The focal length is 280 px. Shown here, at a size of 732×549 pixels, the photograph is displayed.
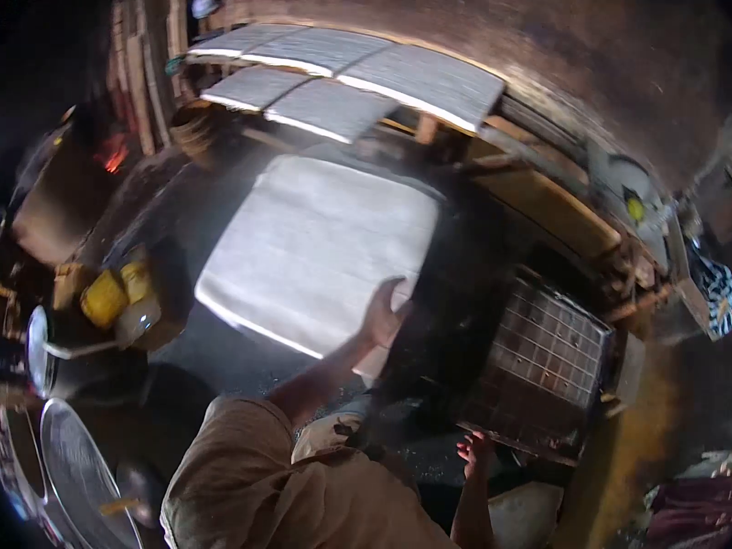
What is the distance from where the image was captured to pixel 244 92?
1.17 m

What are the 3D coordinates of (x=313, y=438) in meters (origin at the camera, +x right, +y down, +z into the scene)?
(-0.106, 0.316, 0.473)

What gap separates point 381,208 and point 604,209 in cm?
83.9

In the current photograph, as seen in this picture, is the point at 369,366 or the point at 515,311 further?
the point at 515,311

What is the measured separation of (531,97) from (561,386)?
1.19m

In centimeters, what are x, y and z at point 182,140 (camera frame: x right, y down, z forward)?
(-114.1, -81.9, 132.0)

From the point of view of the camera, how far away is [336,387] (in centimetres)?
43.3

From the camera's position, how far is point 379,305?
0.50 meters

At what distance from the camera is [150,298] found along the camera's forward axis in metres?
1.14

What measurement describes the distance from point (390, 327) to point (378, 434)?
39.72 inches

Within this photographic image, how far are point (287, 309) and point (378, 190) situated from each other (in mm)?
382

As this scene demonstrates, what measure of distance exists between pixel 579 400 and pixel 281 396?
38.22 inches

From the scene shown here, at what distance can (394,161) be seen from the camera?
1.20 m

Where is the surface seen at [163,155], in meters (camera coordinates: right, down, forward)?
(-1.709, -0.989, 1.749)

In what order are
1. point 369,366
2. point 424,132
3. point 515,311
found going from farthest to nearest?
point 424,132, point 515,311, point 369,366

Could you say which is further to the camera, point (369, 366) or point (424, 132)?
point (424, 132)

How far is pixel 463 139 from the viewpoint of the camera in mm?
1333

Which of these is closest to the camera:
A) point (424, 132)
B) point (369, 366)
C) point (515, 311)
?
point (369, 366)

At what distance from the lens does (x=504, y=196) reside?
1.44 m

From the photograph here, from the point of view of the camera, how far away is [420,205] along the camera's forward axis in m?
0.72

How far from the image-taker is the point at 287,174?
2.411 feet

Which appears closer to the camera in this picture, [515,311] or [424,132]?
[515,311]

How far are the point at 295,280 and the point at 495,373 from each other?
64.8cm
